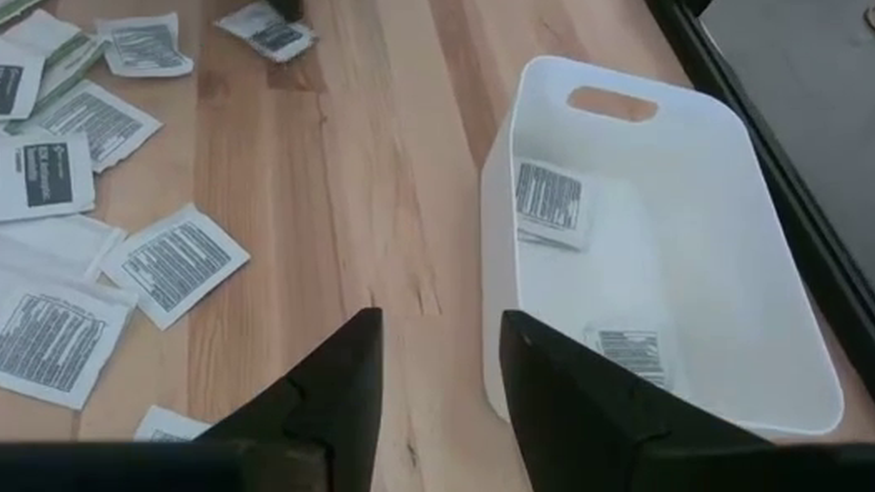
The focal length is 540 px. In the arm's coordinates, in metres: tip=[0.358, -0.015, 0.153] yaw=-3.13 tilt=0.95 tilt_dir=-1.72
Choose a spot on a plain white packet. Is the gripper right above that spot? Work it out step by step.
Plain white packet: pixel (49, 250)
Going straight down, the gripper lands at: (340, 468)
Error right in the image: about -0.151 m
Error up in the image: about 0.093 m
Image right, in the arm's axes = (cos(yaw), sin(yaw)) = (cos(-3.13), sin(-3.13)) = (-1.000, -0.012)
Image up, in the arm's axes = (-sin(yaw), cos(yaw)) = (0.012, -1.000)
Move = error right * image right + error up * image up = -0.151 * (-1.000, -0.012) + 0.093 * (0.012, -1.000) = (0.152, -0.091) m
Goal = tip + move = (0.358, -0.015) + (0.152, -0.091) = (0.510, -0.106) m
Length of the move = sqrt(0.152^2 + (-0.091)^2) = 0.177 m
Lined up (within 0.02 m)? 0.177 >= 0.02, so no
